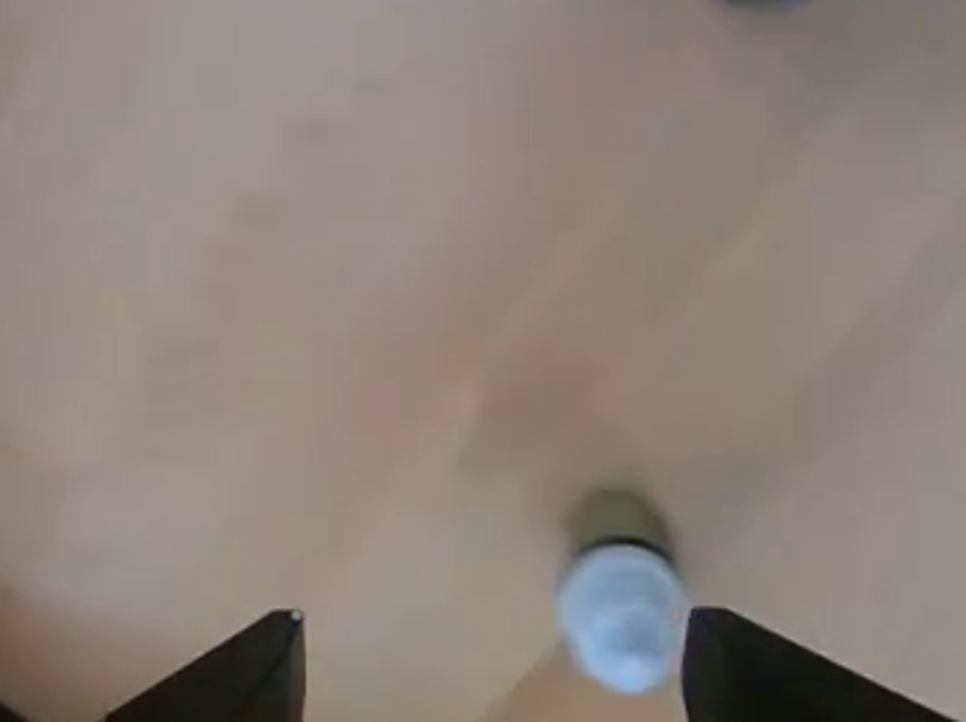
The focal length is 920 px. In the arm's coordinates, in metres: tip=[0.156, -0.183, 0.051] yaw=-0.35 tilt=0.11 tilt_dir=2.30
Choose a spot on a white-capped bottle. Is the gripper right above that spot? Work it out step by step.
White-capped bottle: pixel (621, 601)
Where the gripper would land: (471, 488)
Offset right in the image: about 0.023 m
Offset up in the image: about -0.004 m
Image right, in the arm's axes = (cos(yaw), sin(yaw)) = (cos(-0.35), sin(-0.35)) = (0.939, -0.343)
Image up, in the arm's axes = (-sin(yaw), cos(yaw)) = (0.343, 0.939)
Move = offset right * image right + offset up * image up = 0.023 * (0.939, -0.343) + (-0.004) * (0.343, 0.939) = (0.020, -0.012) m
New position = tip + move = (0.156, -0.183) + (0.020, -0.012) = (0.176, -0.195) m
Distance to move = sqrt(0.020^2 + (-0.012)^2) = 0.023 m
Lined up (within 0.02 m)? 0.023 >= 0.02, so no
